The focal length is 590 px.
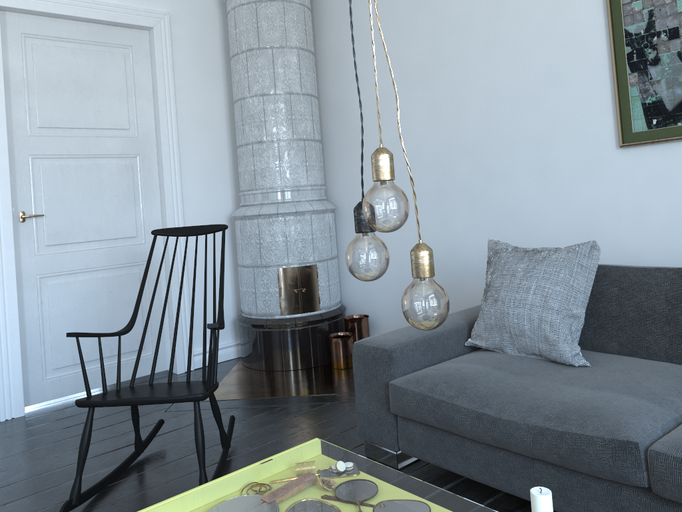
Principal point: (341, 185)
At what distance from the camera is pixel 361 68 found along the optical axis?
158 inches

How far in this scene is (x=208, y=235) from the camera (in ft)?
13.7

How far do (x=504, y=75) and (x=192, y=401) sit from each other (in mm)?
2233

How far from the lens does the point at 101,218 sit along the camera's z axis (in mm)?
3759

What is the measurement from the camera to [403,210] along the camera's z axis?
2.95ft

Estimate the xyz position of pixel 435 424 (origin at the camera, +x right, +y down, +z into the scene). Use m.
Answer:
(0.34, 0.85, 2.09)

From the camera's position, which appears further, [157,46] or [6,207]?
[157,46]

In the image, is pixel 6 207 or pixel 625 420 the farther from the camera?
pixel 6 207

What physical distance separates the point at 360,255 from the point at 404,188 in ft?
9.30

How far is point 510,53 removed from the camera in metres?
3.14

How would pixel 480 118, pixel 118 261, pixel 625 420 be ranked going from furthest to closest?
pixel 118 261 → pixel 480 118 → pixel 625 420

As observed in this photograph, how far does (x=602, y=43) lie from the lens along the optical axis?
2764 mm

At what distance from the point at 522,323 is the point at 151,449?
69.7 inches

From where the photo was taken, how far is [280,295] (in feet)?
12.6

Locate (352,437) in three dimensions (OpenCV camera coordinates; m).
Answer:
(0.05, 1.14, 2.65)

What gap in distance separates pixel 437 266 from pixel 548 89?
1236mm

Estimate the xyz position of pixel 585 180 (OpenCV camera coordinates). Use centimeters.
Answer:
(119, -3, 285)

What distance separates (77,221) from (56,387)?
994mm

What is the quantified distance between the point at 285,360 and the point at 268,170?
125 cm

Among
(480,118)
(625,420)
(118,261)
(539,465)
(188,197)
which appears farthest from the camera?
(188,197)

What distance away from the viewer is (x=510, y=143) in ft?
10.4

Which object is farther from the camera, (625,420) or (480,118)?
(480,118)

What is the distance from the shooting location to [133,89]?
3.96 meters
